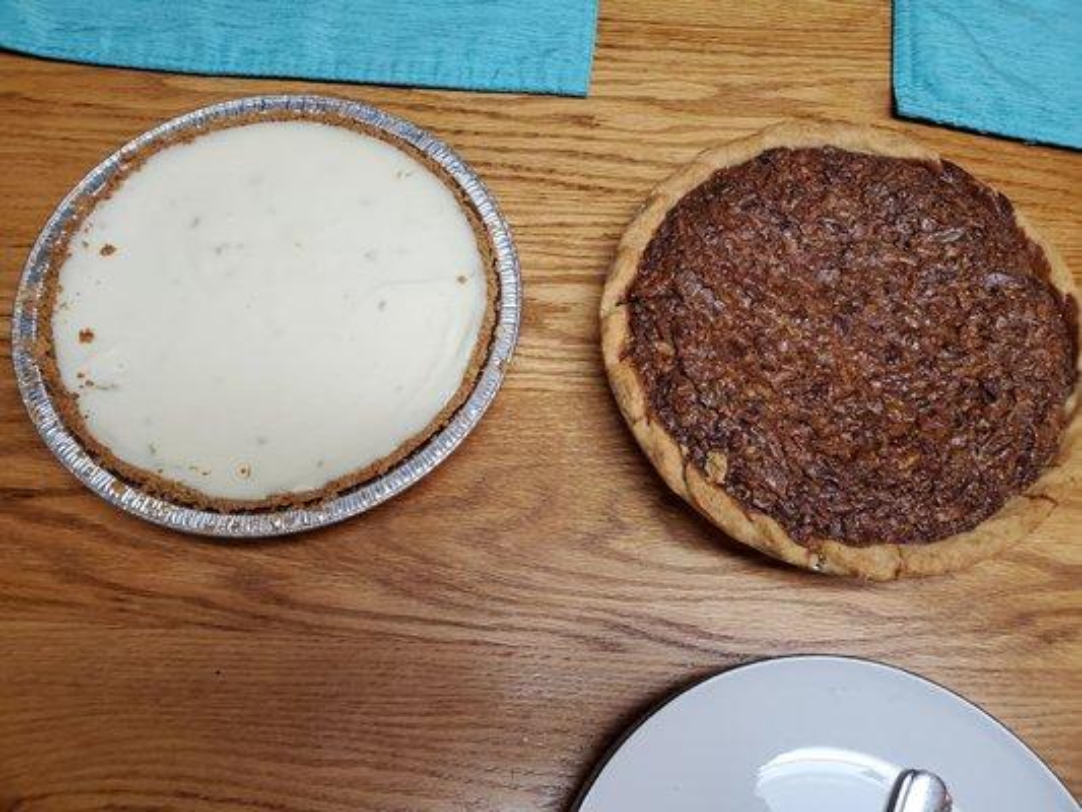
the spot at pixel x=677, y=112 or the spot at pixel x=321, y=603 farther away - the spot at pixel x=677, y=112
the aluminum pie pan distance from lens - 628mm
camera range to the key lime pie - 667mm
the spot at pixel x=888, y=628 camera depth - 644mm
